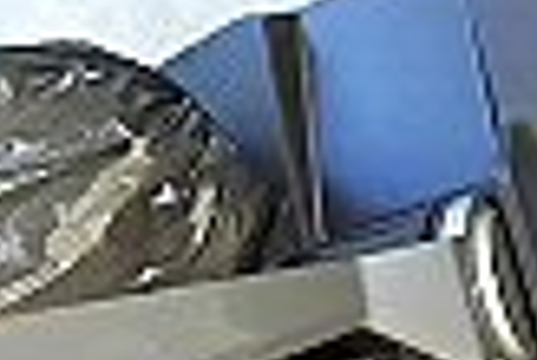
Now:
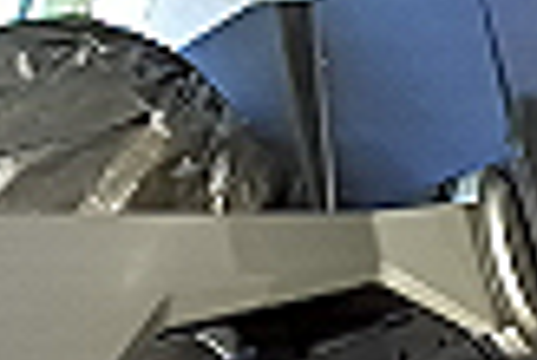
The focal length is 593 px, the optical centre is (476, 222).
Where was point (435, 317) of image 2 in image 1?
[422, 356]
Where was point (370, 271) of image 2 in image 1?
[357, 317]
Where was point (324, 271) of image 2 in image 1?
[305, 329]
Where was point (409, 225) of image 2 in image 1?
[395, 266]
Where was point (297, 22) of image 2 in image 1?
[285, 36]
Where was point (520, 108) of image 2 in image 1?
[507, 133]
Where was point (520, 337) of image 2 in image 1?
out of view
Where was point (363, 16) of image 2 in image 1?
[347, 33]
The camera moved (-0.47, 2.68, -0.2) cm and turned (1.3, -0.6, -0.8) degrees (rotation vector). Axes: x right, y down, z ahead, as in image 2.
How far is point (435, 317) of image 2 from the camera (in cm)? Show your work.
Match in image 1: (422, 356)
Lens distortion: small
Corrected for the turn = (422, 356) rotated by (-1.3, 0.6, 0.8) degrees = (426, 369)
Parallax in y = 369 − 317 = 52 px
Pixels from centre = 369 − 222 = 147 px
Depth = (focal length × move down − pixels from centre × move ahead) / parallax = (593 × 2.68 − 147 × (-0.2)) / 52 = (1589.24 − (-29.4)) / 52 = 1618.64 / 52 = 31.1 cm
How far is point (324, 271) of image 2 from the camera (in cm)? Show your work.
Match in image 1: (305, 329)
Lens distortion: small
Corrected for the turn = (305, 329) rotated by (-1.3, 0.6, 0.8) degrees = (309, 340)
Parallax in y = 340 − 271 = 69 px
Pixels from centre = 340 − 222 = 118 px
Depth = (focal length × move down − pixels from centre × move ahead) / parallax = (593 × 2.68 − 118 × (-0.2)) / 69 = (1589.24 − (-23.6)) / 69 = 1612.84 / 69 = 23.4 cm
